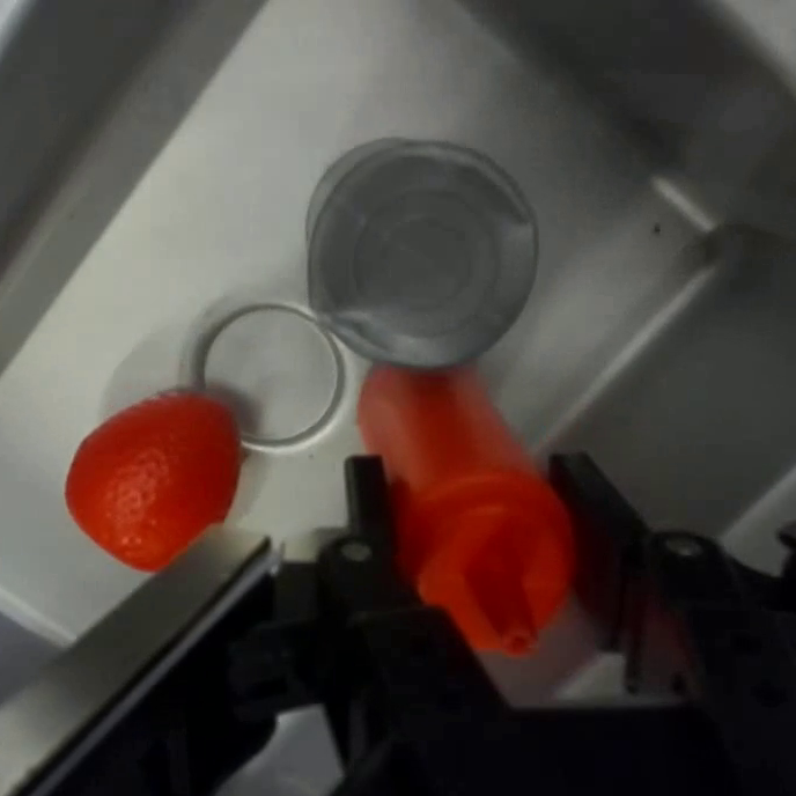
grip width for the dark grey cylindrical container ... 41 millimetres
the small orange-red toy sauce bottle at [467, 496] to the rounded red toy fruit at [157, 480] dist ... 88 millimetres
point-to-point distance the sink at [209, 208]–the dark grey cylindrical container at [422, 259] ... 82 millimetres
